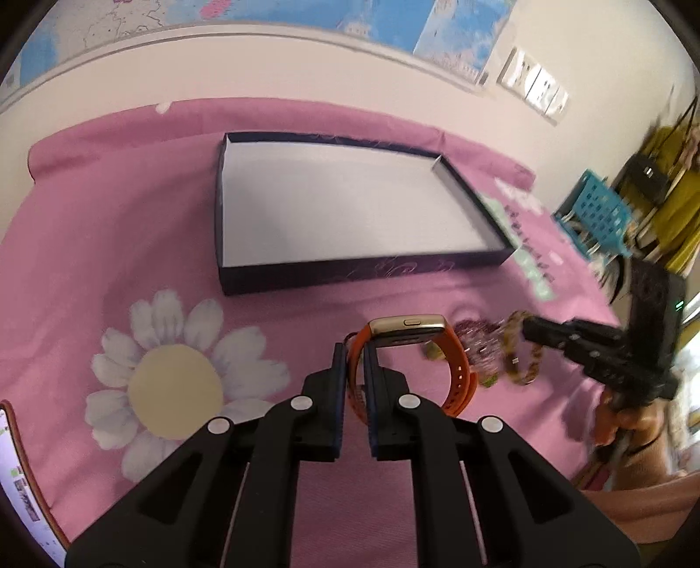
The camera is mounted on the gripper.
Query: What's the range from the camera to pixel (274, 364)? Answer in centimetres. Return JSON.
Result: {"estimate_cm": 15.4}
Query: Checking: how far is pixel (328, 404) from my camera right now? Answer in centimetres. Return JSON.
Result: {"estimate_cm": 7.9}
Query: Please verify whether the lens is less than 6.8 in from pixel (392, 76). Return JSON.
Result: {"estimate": false}
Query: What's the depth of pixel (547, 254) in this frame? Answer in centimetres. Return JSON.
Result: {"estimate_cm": 35.4}
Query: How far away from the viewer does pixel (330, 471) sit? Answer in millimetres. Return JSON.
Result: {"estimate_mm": 125}
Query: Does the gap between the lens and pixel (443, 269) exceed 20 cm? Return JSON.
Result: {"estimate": true}
